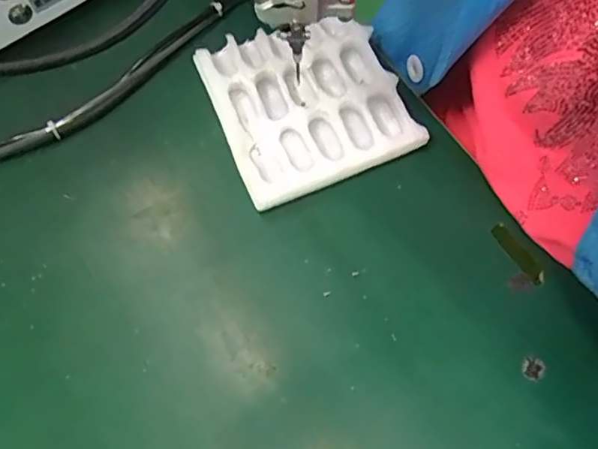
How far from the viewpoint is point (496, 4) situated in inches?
12.07

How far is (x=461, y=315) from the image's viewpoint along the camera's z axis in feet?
1.191

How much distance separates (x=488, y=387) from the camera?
1.137 ft

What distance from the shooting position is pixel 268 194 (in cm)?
37.6

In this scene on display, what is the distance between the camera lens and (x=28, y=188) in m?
0.391

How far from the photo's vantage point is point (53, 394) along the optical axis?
34.2cm

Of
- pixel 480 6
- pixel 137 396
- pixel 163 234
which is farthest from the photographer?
pixel 163 234

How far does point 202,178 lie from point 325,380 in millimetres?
162

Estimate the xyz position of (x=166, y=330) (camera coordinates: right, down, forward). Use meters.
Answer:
(-0.084, 0.067, 0.357)

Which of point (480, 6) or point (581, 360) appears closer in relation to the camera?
point (480, 6)

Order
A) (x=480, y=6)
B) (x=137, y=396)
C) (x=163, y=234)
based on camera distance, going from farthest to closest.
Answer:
(x=163, y=234)
(x=137, y=396)
(x=480, y=6)

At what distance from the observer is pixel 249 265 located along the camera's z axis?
0.375 m

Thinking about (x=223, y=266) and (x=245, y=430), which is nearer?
(x=245, y=430)

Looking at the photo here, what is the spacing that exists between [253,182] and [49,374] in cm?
17.7

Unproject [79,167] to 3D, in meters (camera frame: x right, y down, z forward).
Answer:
(-0.156, -0.041, 0.399)

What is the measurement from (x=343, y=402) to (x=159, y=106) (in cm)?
24.6

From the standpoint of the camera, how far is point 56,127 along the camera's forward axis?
397 mm

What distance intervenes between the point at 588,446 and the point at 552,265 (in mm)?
111

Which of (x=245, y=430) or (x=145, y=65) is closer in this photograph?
(x=245, y=430)

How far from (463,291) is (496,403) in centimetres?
7.1

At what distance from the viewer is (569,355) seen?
1.155ft

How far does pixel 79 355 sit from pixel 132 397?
4.3 centimetres

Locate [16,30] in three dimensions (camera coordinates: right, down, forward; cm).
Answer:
(-20.7, -14.2, 41.3)
